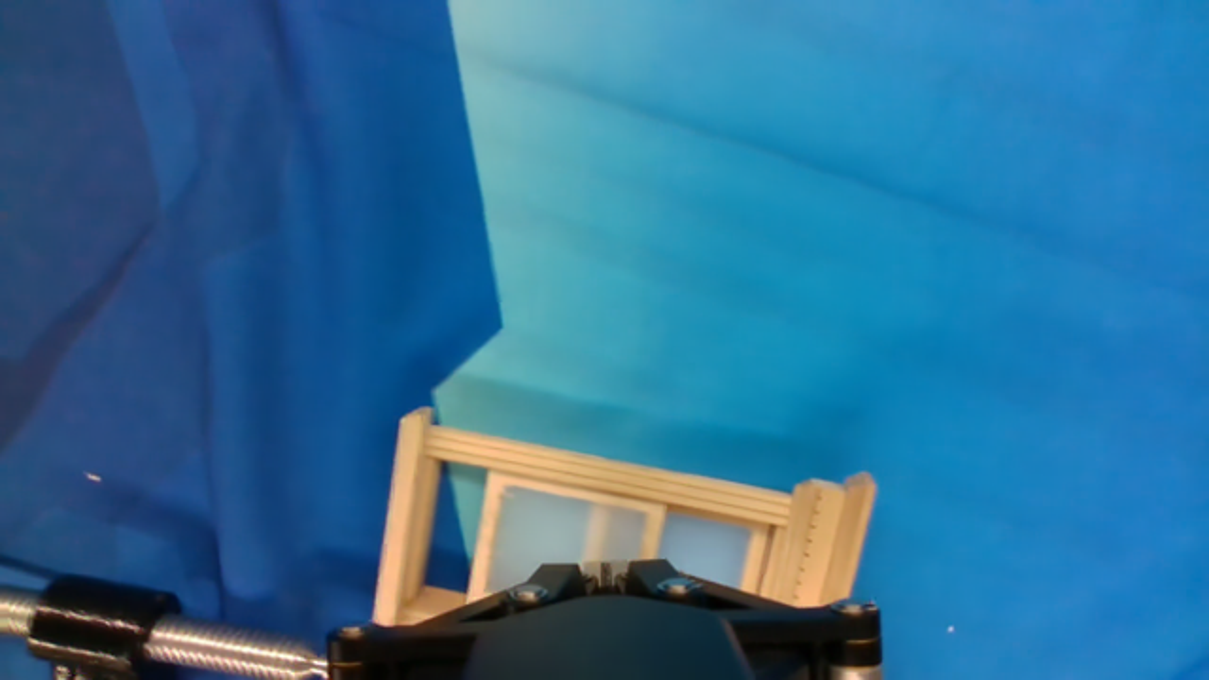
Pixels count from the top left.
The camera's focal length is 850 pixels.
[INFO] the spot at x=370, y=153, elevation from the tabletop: 0 mm
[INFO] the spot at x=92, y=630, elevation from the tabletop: 36 mm
